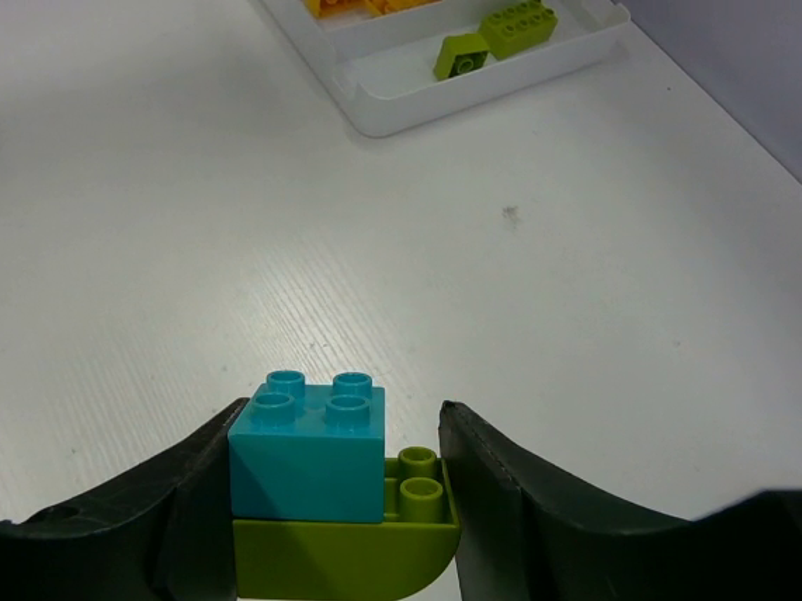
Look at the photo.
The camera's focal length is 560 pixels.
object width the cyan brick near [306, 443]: 3.1 cm
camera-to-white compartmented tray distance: 43.6 cm
